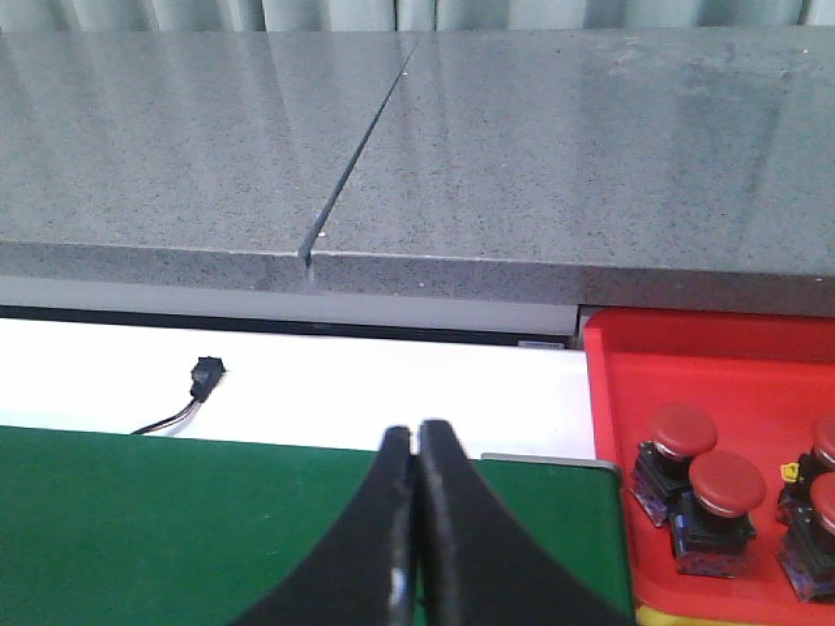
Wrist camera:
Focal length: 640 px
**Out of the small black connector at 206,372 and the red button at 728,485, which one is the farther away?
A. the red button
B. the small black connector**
B. the small black connector

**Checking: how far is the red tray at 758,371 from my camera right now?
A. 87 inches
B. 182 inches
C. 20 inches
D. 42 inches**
C. 20 inches

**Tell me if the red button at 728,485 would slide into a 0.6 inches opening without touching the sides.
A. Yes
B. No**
B. No

